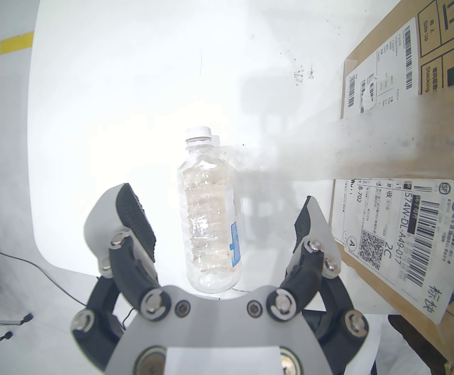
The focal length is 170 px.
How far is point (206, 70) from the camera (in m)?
0.21
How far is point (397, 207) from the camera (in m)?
0.12
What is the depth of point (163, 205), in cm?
24.2
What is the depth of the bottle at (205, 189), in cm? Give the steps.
Actual size ≈ 17.9 cm
Edge pixels: (200, 126), (215, 292)
Apparent size = √((215 − 200)² + (292 − 126)²) = 167 px
Distance = focal length × actual size / apparent size = 170 × 17.9 / 167 = 18.2 cm
